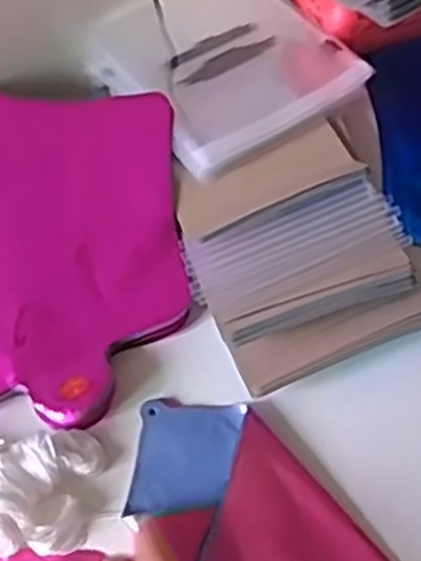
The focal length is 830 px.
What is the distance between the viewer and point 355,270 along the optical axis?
47.8 cm

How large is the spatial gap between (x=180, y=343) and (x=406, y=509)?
0.534 ft

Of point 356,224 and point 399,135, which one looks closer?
point 356,224

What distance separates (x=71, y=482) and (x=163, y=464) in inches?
1.99

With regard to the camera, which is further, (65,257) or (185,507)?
(65,257)

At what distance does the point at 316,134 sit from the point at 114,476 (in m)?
0.251

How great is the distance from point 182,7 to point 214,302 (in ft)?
0.942

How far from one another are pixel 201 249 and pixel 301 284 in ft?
0.207

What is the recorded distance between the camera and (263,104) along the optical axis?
556mm

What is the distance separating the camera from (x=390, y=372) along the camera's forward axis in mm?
460

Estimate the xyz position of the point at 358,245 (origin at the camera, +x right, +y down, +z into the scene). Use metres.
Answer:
(0.087, -0.020, 0.490)

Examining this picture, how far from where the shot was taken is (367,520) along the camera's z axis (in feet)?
1.372

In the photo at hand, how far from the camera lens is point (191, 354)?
0.489 meters

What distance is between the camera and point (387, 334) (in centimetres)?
46.7

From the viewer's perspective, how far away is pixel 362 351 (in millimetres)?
468

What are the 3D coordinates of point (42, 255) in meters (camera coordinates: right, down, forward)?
(-0.101, -0.013, 0.532)

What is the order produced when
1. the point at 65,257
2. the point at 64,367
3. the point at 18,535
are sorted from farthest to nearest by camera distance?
the point at 65,257, the point at 64,367, the point at 18,535

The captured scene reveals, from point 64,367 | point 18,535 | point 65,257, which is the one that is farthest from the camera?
point 65,257

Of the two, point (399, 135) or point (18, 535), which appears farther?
point (399, 135)

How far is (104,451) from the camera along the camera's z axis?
46.2cm

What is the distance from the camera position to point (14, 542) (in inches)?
16.82

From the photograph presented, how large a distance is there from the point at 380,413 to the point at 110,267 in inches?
7.31

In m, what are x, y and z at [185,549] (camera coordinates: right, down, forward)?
(-0.014, 0.142, 0.431)
